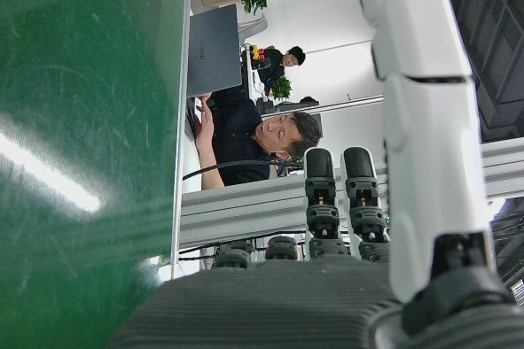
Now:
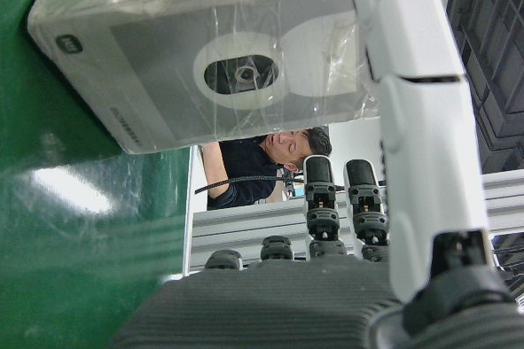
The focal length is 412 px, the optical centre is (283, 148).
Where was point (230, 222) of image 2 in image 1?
[220, 201]
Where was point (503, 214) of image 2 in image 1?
hidden
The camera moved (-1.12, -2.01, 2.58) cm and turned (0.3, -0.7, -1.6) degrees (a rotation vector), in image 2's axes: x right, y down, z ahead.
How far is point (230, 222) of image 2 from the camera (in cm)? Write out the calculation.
Same point in image 1: (220, 201)
Lens distortion: small
Without the rotation = (220, 201) rotated by (-0.3, 0.7, 1.6) degrees = (224, 201)
Parallax in y = 201 - 222 = -21 px
Pixels from centre = 201 - 148 = 53 px
Depth = (focal length * move down - pixels from centre * move ahead) / parallax = (412 * (-2.01) - 53 * 2.58) / (-21) = (-828.12 - 136.74) / (-21) = -964.86 / (-21) = 45.9 cm
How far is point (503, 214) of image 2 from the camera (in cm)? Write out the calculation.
Same point in image 1: hidden, so can't triangulate
Estimated depth ≈ 42.3 cm
